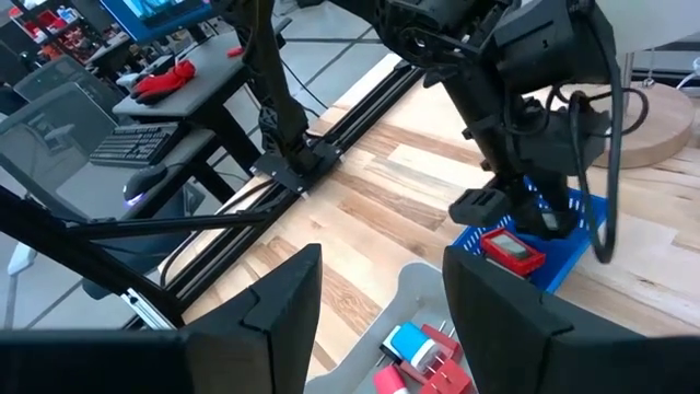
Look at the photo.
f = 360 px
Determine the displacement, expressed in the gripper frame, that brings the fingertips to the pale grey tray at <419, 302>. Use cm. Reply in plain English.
Travel 7.3 cm to the right, 21.3 cm down and 26.4 cm forward.
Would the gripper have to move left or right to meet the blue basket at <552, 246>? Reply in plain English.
Pretty sure it's right.
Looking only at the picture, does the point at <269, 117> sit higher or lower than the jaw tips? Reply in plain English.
The point at <269, 117> is higher in the picture.
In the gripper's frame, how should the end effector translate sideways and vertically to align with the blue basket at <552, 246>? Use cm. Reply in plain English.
The alignment correction needed for the blue basket at <552, 246> in the end effector's frame is 23.0 cm to the right and 14.4 cm down.
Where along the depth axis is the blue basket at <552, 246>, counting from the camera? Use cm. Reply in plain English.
That's 42.0 cm.
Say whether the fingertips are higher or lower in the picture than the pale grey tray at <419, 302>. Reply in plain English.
In the picture, the fingertips appear higher than the pale grey tray at <419, 302>.
